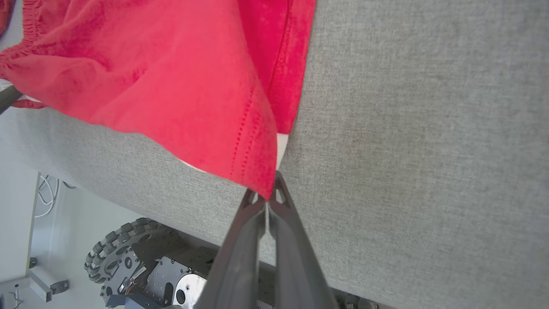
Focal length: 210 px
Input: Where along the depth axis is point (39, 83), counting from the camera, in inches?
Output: Roughly 6.8 inches
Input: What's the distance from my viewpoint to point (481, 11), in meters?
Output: Roughly 0.078 meters
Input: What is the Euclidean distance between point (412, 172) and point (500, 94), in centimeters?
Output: Roughly 4.4 centimeters
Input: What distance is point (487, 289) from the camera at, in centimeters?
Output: Roughly 8.0 centimeters
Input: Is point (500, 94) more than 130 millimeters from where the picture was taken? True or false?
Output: False
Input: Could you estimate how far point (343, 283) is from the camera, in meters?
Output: Roughly 0.106 meters
